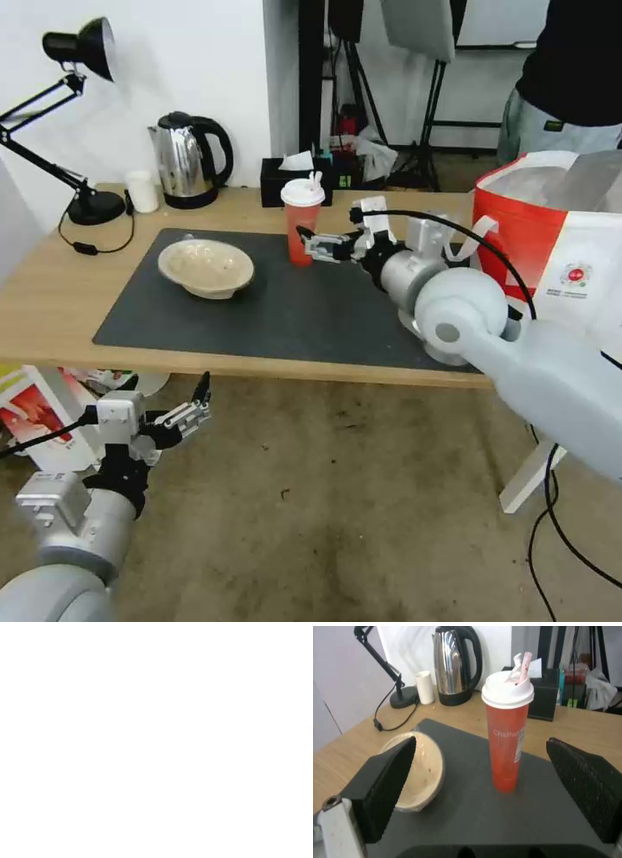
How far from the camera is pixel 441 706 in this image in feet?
2.240

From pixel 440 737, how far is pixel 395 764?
1.457 feet

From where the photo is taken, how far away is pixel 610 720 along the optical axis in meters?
0.478

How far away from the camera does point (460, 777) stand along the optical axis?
0.406 metres

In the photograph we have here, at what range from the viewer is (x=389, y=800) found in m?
0.084

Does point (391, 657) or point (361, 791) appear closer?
point (361, 791)

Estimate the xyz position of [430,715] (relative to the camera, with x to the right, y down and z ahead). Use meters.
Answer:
(-0.156, -0.080, 0.648)

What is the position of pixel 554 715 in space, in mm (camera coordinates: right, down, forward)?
(299, -64, 536)

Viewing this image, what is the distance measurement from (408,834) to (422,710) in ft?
1.431

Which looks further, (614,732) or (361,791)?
(614,732)

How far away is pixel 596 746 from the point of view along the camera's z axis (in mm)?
414

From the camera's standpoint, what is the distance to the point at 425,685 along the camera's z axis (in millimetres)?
665

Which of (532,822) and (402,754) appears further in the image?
(532,822)

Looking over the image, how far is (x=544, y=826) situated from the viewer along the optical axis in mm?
296

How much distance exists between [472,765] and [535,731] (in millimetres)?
223

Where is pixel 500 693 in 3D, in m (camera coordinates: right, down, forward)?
(0.053, -0.056, 0.249)

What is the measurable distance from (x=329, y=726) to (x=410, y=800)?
95.9 cm

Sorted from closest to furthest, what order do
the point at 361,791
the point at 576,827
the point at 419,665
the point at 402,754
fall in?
the point at 361,791 < the point at 402,754 < the point at 576,827 < the point at 419,665

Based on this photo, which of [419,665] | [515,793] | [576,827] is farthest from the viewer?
[419,665]

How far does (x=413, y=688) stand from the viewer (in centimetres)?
78.6

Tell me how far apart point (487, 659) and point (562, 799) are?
0.488 meters

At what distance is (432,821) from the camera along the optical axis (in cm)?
33.4

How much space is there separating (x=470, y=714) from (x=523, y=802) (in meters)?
0.350
